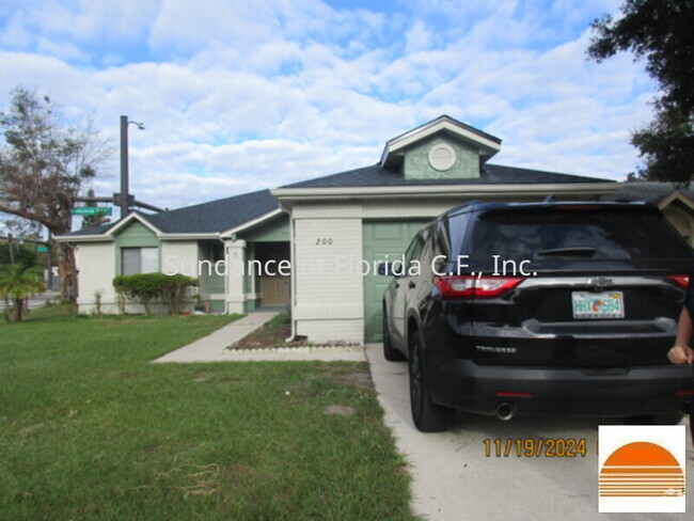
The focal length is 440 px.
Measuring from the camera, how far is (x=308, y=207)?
307 inches

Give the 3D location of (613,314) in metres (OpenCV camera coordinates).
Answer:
(1.61, 0.33, 2.68)

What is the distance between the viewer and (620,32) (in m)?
10.2

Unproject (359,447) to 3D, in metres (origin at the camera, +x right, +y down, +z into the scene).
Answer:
(0.09, 1.39, 3.30)

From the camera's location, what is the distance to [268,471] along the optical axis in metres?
2.96

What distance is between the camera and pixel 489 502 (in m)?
2.66

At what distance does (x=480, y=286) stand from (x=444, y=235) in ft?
2.71

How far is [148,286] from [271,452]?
1236cm

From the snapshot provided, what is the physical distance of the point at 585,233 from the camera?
2.91 m

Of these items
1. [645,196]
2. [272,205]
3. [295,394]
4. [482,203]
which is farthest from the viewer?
[272,205]

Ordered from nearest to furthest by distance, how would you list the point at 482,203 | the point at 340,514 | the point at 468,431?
1. the point at 340,514
2. the point at 482,203
3. the point at 468,431

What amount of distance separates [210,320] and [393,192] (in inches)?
289

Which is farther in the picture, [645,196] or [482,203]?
[645,196]

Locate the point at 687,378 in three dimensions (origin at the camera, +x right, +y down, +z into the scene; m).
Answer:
(2.01, 0.70, 2.63)

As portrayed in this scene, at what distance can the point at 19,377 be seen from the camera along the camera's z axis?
5848 millimetres

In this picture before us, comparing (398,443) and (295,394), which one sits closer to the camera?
(398,443)

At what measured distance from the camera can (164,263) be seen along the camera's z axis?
1515cm

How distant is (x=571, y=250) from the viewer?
110 inches

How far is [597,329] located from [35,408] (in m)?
5.09

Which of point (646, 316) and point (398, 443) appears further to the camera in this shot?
point (398, 443)

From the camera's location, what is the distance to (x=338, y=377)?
5523 mm

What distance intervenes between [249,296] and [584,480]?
42.7 feet

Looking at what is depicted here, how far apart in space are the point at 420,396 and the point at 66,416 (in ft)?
10.8
